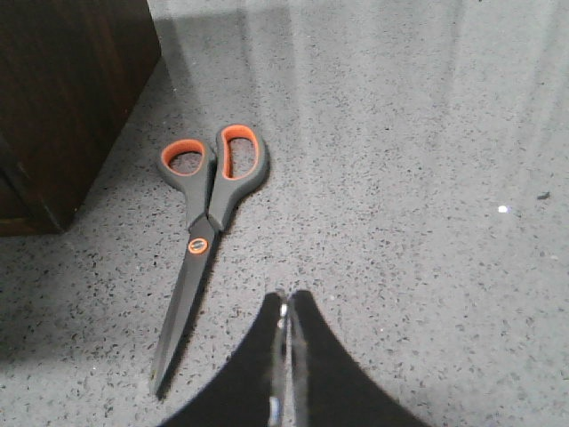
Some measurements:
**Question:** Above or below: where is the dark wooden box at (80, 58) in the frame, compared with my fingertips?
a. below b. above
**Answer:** b. above

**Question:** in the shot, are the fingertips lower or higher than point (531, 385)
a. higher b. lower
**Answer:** a. higher

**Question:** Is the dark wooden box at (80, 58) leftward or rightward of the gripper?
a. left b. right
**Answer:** a. left

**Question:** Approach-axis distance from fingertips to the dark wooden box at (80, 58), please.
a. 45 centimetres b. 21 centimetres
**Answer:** b. 21 centimetres

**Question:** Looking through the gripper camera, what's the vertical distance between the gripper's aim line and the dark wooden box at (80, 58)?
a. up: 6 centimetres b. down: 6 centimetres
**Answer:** a. up: 6 centimetres

